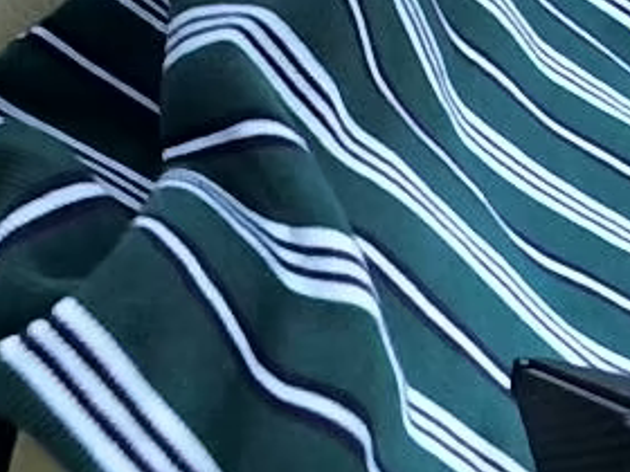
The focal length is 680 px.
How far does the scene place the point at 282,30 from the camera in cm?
12.2

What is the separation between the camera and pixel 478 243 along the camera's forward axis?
0.143m

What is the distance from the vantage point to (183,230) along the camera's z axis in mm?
96

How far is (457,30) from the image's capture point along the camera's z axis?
0.564 feet

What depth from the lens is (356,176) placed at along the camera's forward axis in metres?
0.127

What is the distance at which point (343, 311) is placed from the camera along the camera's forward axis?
0.104 meters

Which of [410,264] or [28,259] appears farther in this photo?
[410,264]

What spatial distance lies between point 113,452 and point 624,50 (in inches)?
7.30

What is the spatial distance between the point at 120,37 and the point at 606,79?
0.128m

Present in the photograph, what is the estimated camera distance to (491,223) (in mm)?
149

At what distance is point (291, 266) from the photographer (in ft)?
0.338

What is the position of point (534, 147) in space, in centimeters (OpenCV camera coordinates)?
(5.2, -2.1, 16.6)

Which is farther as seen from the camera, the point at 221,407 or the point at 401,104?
the point at 401,104

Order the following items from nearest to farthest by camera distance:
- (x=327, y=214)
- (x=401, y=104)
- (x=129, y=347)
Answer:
(x=129, y=347) → (x=327, y=214) → (x=401, y=104)

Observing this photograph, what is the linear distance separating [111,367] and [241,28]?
0.063 meters

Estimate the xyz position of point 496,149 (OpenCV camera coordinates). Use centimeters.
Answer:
(4.1, -2.0, 16.1)

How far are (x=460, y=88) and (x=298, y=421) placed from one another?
0.098 meters

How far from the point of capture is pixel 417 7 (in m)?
0.157

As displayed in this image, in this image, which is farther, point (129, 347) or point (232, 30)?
point (232, 30)

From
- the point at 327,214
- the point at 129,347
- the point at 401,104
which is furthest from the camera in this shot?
the point at 401,104

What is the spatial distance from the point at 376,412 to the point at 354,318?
1.5cm

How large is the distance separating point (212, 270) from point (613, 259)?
105 mm

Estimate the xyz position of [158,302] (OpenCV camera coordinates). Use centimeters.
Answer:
(-2.1, 0.9, 9.0)
